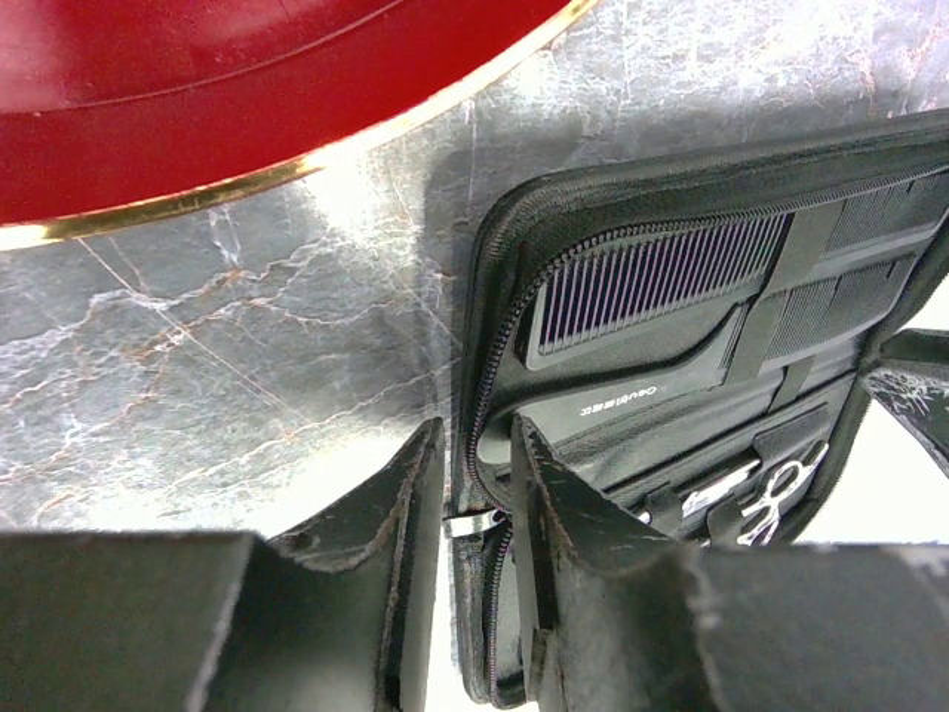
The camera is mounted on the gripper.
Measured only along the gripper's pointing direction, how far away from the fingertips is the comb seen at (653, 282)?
2.5 cm
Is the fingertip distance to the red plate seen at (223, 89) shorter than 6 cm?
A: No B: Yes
A
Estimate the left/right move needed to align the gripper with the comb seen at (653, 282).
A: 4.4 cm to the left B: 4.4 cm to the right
B
